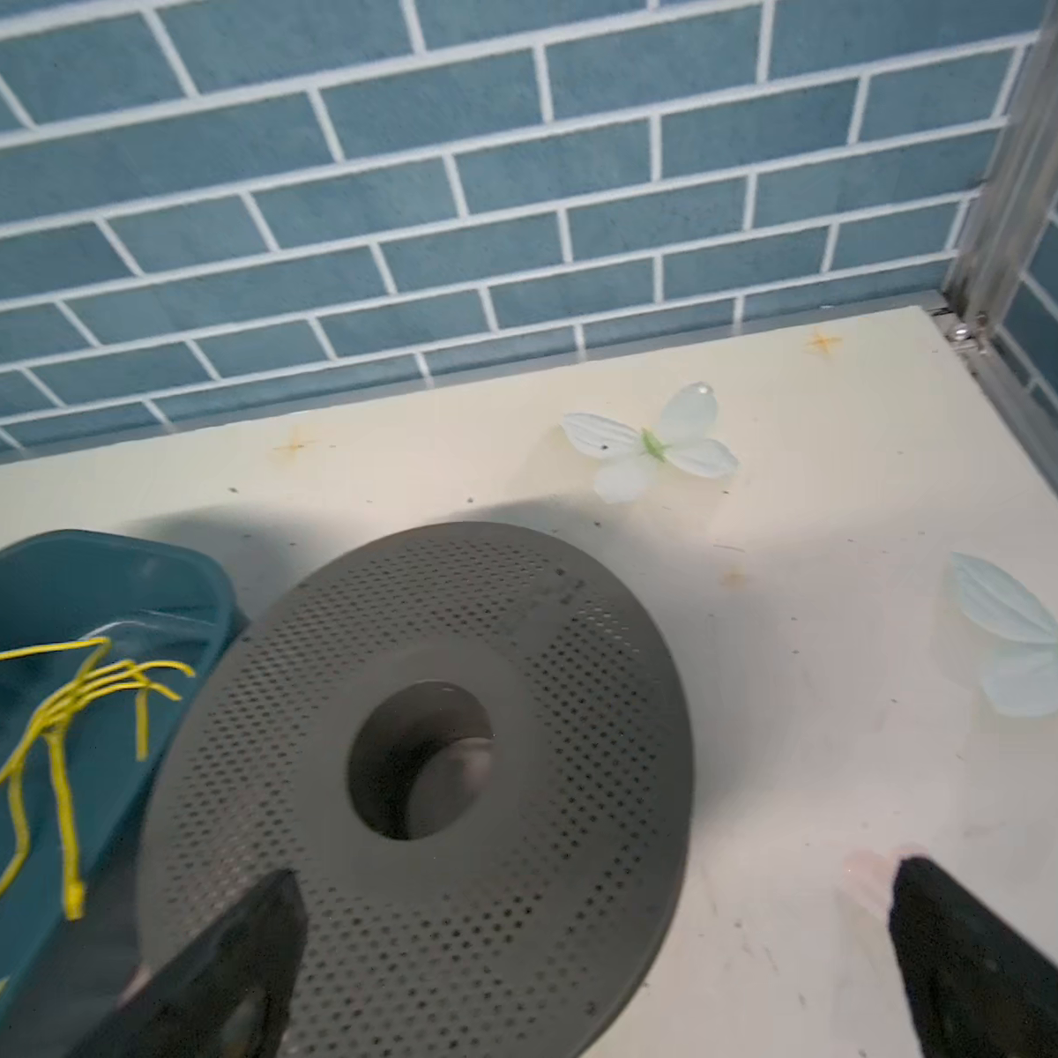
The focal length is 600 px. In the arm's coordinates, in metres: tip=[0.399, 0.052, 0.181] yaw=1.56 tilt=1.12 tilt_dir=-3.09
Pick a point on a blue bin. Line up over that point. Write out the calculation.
Blue bin: pixel (67, 585)
Spot straight below the gripper: (630, 963)
Gap right in the image: about -0.303 m
Gap up in the image: about 0.171 m
Image right, in the arm's axes = (cos(yaw), sin(yaw)) = (cos(1.56), sin(1.56)) = (0.011, 1.000)
Image up, in the arm's axes = (-sin(yaw), cos(yaw)) = (-1.000, 0.011)
Move = gap right * image right + gap up * image up = -0.303 * (0.011, 1.000) + 0.171 * (-1.000, 0.011) = (-0.174, -0.301) m
New position = tip + move = (0.399, 0.052) + (-0.174, -0.301) = (0.225, -0.249) m
Length of the move = sqrt((-0.174)^2 + (-0.301)^2) = 0.348 m
Lined up before moving (within 0.02 m)? 0.348 >= 0.02, so no
